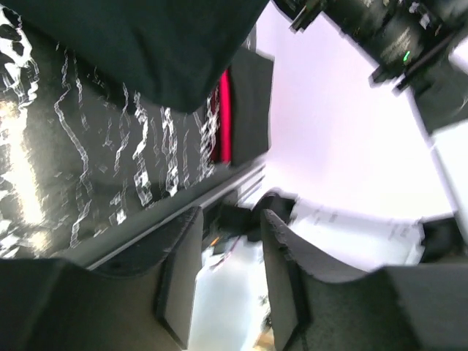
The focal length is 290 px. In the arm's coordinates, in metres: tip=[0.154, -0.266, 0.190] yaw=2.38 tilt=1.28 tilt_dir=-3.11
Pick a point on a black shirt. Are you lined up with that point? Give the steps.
Black shirt: pixel (146, 44)
Spot straight below the gripper: (18, 190)
Gap right in the image: about 0.088 m
Gap up in the image: about 0.129 m
Image right, in the arm's axes = (cos(yaw), sin(yaw)) = (cos(2.38), sin(2.38)) = (-0.724, 0.690)
Image up, in the arm's axes = (-sin(yaw), cos(yaw)) = (-0.690, -0.724)
Move = gap right * image right + gap up * image up = 0.088 * (-0.724, 0.690) + 0.129 * (-0.690, -0.724) = (-0.153, -0.033) m
Goal = tip + move = (0.154, -0.266) + (-0.153, -0.033) = (0.001, -0.299) m
Distance to move = sqrt((-0.153)^2 + (-0.033)^2) = 0.157 m
Lined up (within 0.02 m)? 0.157 >= 0.02, so no
